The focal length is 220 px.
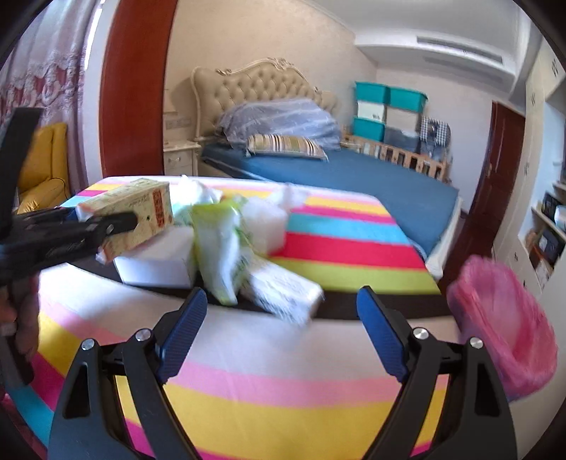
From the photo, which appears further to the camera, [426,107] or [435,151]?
[426,107]

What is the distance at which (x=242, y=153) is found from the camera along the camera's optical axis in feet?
4.855

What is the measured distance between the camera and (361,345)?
16.4 centimetres

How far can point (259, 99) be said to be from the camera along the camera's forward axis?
198.7 centimetres

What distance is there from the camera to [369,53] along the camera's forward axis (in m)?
2.722

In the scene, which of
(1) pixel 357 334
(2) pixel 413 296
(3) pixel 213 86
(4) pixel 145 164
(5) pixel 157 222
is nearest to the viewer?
(1) pixel 357 334

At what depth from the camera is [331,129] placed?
2.038 metres

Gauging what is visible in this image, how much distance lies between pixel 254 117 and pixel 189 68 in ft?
2.782

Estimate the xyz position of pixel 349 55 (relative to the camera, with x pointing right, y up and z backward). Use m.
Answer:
(1.111, 2.924, -2.582)

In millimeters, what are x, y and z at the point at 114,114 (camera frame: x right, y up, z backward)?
(-612, 430, -529)

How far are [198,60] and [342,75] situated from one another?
2293mm

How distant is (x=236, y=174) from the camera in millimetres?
1472

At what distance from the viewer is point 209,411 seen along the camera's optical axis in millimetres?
105

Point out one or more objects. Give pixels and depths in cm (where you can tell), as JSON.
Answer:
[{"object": "yellow chair", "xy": [42, 170]}, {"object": "pink bag", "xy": [502, 326]}, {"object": "green-and-white plastic bag", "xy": [221, 248], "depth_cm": 17.3}, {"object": "white box", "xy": [159, 258], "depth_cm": 18.4}, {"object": "small white-and-blue box", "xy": [283, 290], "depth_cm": 17.4}]

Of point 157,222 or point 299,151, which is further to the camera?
point 299,151

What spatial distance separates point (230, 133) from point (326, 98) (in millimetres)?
1766

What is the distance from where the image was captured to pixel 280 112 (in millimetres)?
1738

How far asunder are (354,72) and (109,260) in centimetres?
405.7
